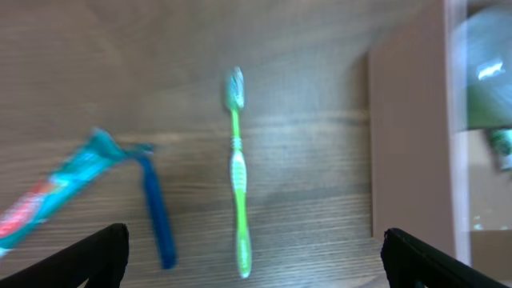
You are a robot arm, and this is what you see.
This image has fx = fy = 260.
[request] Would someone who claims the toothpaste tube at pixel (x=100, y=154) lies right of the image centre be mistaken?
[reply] Yes
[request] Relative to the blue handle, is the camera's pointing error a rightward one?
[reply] Yes
